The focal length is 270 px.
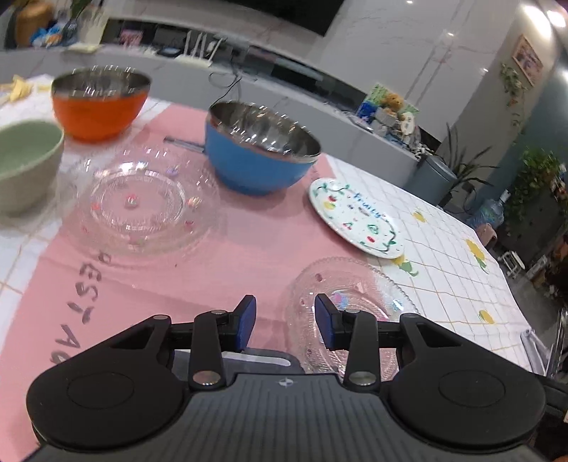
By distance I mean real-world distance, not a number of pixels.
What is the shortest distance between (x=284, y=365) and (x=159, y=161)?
233 mm

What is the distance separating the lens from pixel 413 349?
0.236 feet

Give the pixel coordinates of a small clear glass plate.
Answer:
[355,284]

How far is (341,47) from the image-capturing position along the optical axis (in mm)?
1265

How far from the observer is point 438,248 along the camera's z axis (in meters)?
0.405

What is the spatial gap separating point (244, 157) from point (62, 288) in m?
0.179

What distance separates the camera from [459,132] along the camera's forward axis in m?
1.621

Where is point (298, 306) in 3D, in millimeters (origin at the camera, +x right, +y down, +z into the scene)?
(11, 58, 200)

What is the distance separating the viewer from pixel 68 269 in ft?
0.441

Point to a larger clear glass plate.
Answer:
(142, 203)

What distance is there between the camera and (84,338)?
112 mm

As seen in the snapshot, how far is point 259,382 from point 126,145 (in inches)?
11.70

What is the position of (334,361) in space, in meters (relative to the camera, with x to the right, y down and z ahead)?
(0.036, 0.094, 0.174)

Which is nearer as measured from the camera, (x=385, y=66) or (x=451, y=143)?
(x=385, y=66)

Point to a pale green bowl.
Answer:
(25, 160)

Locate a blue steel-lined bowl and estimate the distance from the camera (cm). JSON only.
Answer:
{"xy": [259, 153], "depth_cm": 22.2}

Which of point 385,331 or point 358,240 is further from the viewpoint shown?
point 358,240

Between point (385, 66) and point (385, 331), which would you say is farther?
point (385, 66)

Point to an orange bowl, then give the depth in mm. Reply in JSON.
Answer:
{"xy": [99, 103], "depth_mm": 189}

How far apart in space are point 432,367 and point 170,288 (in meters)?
0.159

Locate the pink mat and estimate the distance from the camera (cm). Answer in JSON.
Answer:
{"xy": [231, 256], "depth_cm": 21.0}

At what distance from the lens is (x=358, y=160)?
1533 millimetres

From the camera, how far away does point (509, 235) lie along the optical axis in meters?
2.039
